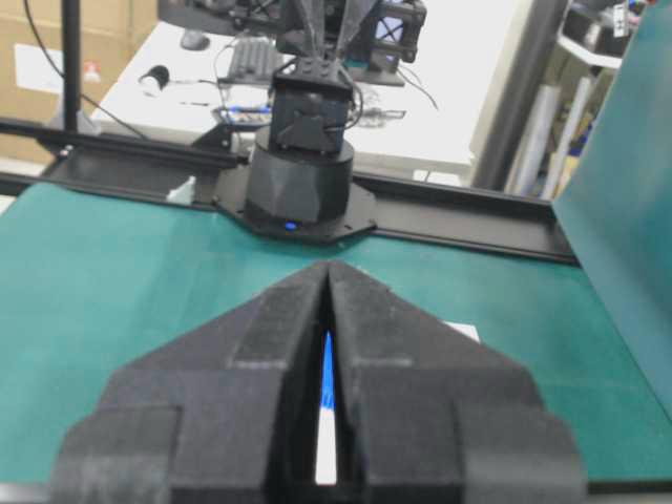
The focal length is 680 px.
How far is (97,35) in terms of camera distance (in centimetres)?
190.9

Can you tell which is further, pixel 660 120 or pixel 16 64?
pixel 16 64

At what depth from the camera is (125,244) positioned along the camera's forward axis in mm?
651

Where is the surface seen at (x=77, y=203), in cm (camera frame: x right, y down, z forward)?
(-26.7, -6.2, 71.5)

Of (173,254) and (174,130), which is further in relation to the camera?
(174,130)

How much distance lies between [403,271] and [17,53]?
5.592ft

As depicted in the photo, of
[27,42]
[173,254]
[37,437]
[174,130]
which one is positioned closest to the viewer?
[37,437]

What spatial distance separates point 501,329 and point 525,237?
19.3 centimetres

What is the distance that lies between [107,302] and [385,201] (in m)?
0.385

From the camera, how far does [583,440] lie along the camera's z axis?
1.677ft

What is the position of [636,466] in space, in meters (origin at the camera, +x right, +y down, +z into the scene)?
(0.221, 0.148, 0.494)

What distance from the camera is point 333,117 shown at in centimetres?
61.6

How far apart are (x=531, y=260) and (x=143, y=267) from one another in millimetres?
405

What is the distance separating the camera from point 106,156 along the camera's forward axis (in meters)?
0.823

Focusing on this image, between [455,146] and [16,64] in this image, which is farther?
[16,64]

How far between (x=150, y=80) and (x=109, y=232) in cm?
54.5

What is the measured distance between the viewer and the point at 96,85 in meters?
1.980

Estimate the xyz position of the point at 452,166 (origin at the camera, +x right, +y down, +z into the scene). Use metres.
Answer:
(0.182, -0.145, 1.038)

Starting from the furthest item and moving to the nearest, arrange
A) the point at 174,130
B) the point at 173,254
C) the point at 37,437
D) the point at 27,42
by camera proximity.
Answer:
the point at 27,42 → the point at 174,130 → the point at 173,254 → the point at 37,437

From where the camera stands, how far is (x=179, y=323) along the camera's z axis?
1.801ft

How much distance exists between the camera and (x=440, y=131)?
114.0 centimetres

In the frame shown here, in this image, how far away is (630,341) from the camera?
24.01 inches

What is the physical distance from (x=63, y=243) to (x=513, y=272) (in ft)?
1.482
